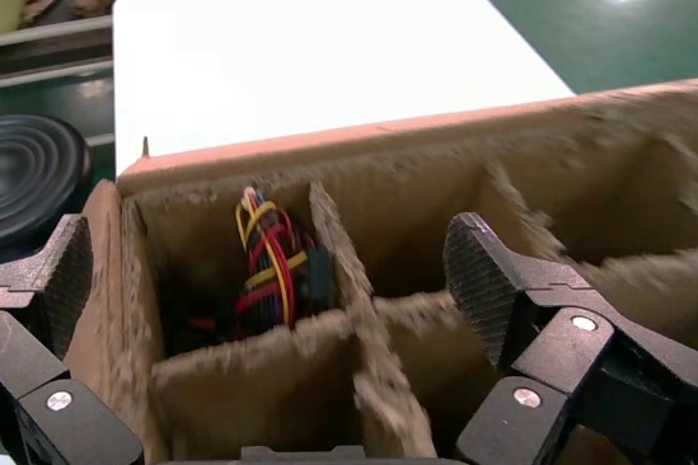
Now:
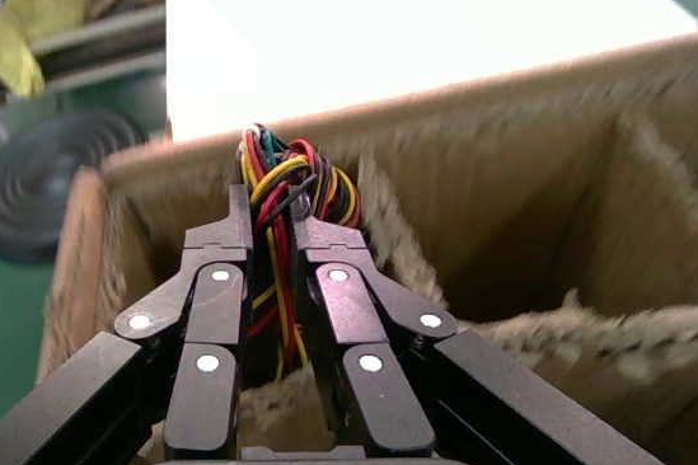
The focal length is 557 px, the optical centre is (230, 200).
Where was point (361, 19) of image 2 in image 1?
[293, 52]
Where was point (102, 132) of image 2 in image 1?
[40, 135]
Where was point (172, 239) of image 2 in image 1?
[166, 237]
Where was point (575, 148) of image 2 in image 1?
[459, 181]
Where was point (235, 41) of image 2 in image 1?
[179, 62]
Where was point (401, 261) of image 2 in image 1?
[340, 255]
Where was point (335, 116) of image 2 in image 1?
[295, 149]
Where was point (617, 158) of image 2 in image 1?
[485, 190]
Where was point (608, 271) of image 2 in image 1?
hidden
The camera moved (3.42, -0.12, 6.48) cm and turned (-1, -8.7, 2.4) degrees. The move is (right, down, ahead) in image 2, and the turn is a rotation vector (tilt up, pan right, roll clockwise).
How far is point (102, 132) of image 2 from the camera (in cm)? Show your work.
Match in image 1: (40, 135)
Lens distortion: small
With the camera's turn undone = (40, 135) rotated by (1, 8.7, -2.4) degrees = (128, 134)
Shift in x = 128 - 102 = 26 px
Pixels from centre = 128 - 230 = -102 px
Depth = (focal length × move right - pixels from centre × move ahead) / shift = (557 × 3.42 - (-102) × 6.48) / 26 = (1904.94 - (-660.96)) / 26 = 2565.9 / 26 = 98.7 cm
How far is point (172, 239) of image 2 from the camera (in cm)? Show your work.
Match in image 1: (166, 237)
Lens distortion: small
With the camera's turn undone = (166, 237) rotated by (1, 8.7, -2.4) degrees = (252, 228)
Shift in x = 252 - 172 = 80 px
Pixels from centre = 252 - 230 = 22 px
Depth = (focal length × move right - pixels from centre × move ahead) / shift = (557 × 3.42 - 22 × 6.48) / 80 = (1904.94 - 142.56) / 80 = 1762.38 / 80 = 22.0 cm
